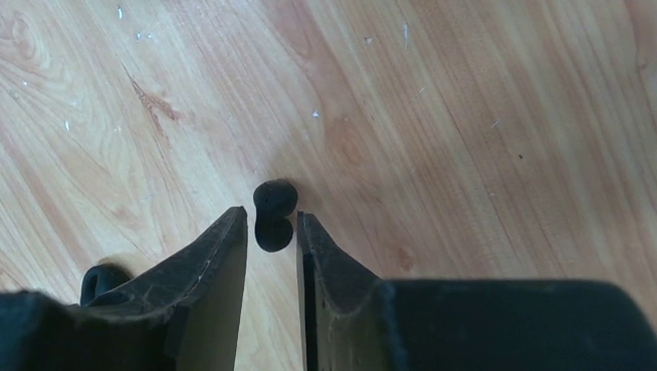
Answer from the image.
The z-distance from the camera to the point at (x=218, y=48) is 0.150 meters.
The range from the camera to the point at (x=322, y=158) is 0.158 meters.
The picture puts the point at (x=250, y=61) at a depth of 0.150 meters.
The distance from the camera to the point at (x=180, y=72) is 0.155 meters.
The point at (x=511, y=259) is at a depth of 0.160 meters.
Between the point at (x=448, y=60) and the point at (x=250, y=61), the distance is 0.067 meters.
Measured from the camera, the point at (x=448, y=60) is 0.141 meters away.
